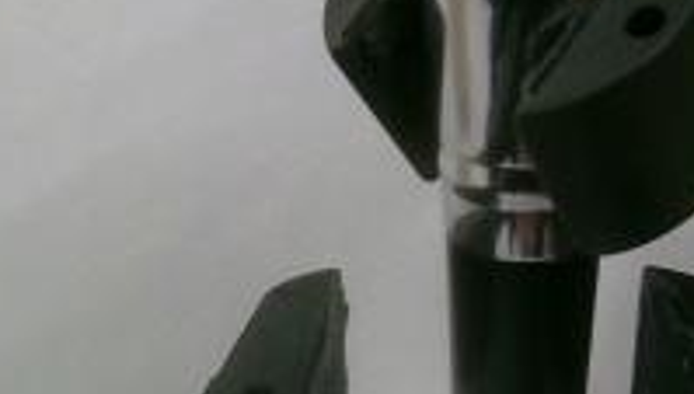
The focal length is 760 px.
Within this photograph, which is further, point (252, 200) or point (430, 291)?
point (252, 200)

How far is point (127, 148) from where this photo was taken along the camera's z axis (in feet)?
1.01

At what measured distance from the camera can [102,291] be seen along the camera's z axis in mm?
242

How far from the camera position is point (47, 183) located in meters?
0.28

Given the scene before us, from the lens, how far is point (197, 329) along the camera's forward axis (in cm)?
23.3

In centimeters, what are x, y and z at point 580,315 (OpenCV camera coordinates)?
(2.5, 1.3, 7.8)

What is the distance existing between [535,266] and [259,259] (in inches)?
7.66

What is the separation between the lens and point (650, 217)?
0.226 feet

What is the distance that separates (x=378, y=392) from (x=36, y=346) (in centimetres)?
9.9

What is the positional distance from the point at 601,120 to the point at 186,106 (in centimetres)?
29.3

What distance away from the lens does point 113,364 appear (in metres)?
0.22

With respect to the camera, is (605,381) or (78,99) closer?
(605,381)

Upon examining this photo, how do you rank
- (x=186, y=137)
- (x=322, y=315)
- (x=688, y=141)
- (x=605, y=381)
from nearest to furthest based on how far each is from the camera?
(x=688, y=141) < (x=322, y=315) < (x=605, y=381) < (x=186, y=137)

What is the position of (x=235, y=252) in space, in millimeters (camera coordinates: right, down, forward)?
(-38, 20, 264)

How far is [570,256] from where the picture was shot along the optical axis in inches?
2.90

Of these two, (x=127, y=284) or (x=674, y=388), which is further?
(x=127, y=284)

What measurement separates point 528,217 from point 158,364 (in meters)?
0.17

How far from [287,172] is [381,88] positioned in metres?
0.23

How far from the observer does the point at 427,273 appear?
0.26m

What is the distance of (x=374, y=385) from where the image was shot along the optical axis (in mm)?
221

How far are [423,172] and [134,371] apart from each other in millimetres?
158

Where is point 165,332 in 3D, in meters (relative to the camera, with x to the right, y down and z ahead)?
(-0.054, 0.041, 0.231)

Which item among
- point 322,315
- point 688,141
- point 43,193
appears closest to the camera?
point 688,141
